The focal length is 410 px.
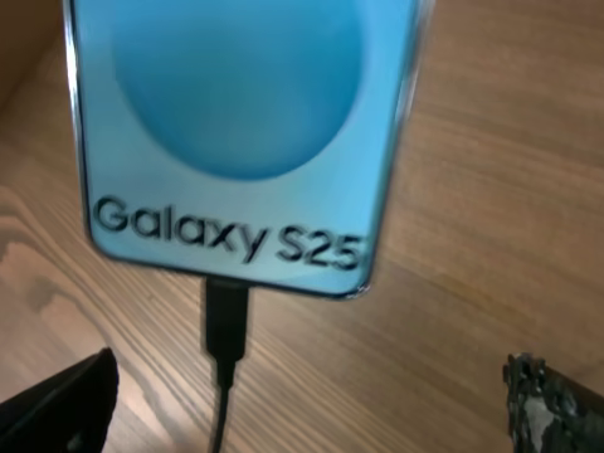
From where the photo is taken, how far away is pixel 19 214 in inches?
23.29

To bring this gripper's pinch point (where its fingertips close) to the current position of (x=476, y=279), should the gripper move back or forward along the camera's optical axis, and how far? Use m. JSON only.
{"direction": "forward", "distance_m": 0.256}

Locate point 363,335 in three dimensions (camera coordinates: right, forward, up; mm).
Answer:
(56, 371, -99)

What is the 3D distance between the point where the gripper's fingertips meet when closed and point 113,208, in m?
0.061

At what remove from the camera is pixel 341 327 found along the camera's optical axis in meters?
0.380

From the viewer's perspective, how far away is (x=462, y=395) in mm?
328

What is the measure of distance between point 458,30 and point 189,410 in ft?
1.596

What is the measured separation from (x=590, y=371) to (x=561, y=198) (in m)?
0.143

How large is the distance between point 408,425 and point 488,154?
0.836 feet

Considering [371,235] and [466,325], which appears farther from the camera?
[466,325]

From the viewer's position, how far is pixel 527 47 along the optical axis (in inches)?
15.76

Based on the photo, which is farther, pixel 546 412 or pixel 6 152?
pixel 6 152

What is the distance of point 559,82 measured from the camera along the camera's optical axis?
378 millimetres

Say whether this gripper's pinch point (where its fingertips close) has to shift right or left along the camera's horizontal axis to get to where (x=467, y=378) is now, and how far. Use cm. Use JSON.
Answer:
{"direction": "right", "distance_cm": 13.4}

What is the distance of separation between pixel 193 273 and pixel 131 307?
1.360 feet

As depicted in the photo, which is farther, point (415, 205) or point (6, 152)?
point (6, 152)

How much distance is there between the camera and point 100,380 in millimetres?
89

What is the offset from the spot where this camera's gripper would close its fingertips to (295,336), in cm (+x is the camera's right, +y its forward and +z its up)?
(-0.9, 29.8, -7.1)

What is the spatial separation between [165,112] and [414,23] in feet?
0.181

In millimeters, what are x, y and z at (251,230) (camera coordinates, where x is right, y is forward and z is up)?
(-12, 95, -1)

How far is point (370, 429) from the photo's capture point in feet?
1.131

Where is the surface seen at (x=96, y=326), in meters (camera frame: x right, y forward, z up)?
(-0.241, 0.482, -0.117)

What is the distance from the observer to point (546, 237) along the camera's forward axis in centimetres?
34.1

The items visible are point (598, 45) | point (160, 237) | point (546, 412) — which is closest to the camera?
point (546, 412)

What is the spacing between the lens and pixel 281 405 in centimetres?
37.8

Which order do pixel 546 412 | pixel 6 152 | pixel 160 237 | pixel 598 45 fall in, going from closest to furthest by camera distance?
pixel 546 412 < pixel 160 237 < pixel 598 45 < pixel 6 152
